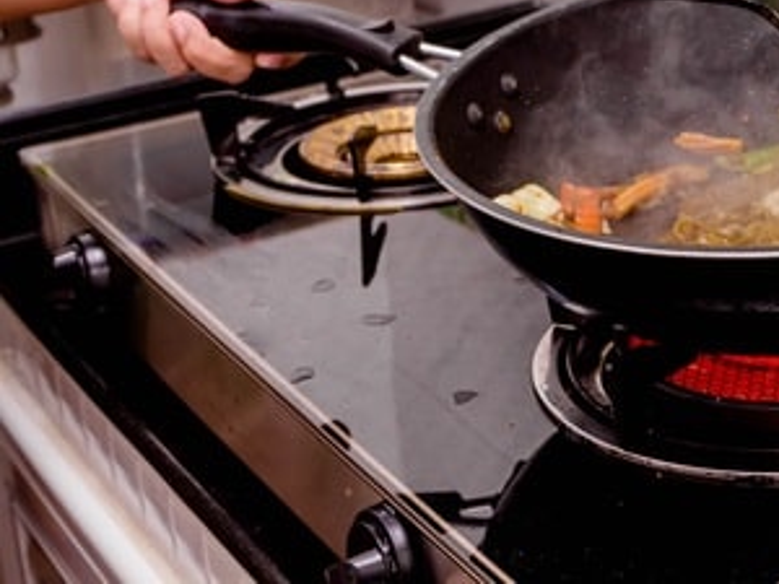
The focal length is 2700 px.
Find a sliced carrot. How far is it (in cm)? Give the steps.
Pixel: (650, 188)
Edge pixels: (606, 208), (702, 167)
Span in the image = √((702 - 606)² + (208 - 167)²) = 104 px
Actual span ≈ 4.9 cm
Depth = focal length · actual span / span in the image = 2700 · 4.9 / 104 = 127.2 cm
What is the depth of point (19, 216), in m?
1.525
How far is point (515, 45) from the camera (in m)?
1.277
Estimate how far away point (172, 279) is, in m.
1.341
